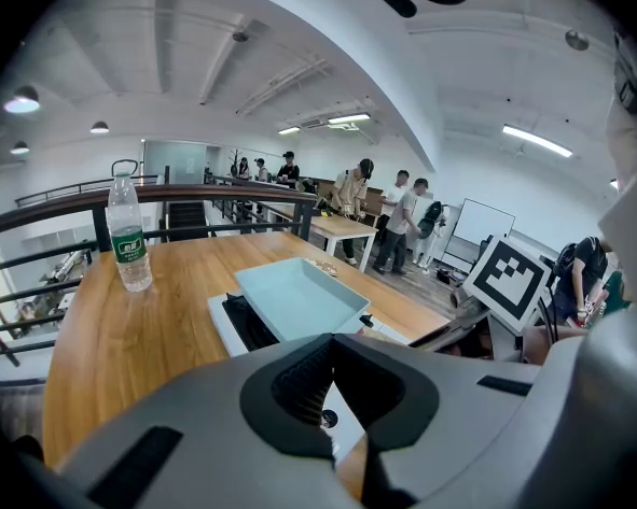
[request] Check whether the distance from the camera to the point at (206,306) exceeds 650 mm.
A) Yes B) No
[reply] B
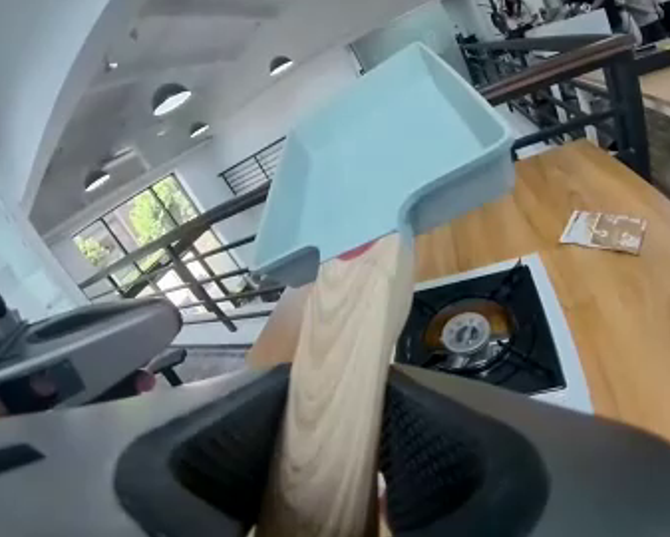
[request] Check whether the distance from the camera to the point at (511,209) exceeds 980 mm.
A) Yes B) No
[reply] B
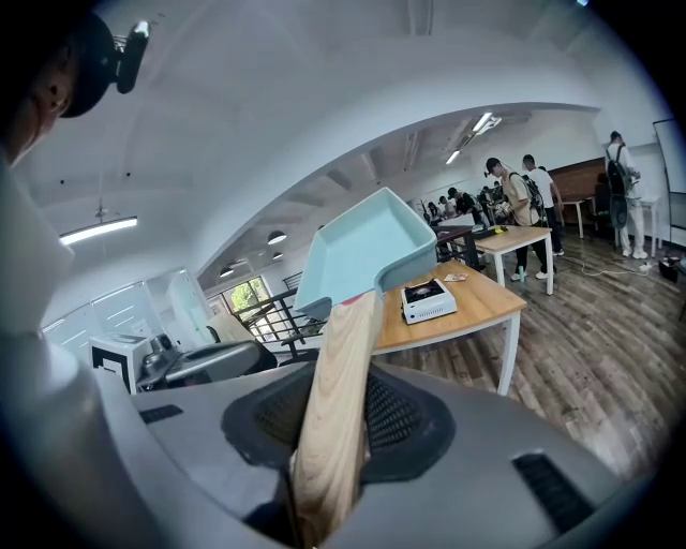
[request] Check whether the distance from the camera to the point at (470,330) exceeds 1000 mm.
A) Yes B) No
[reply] B
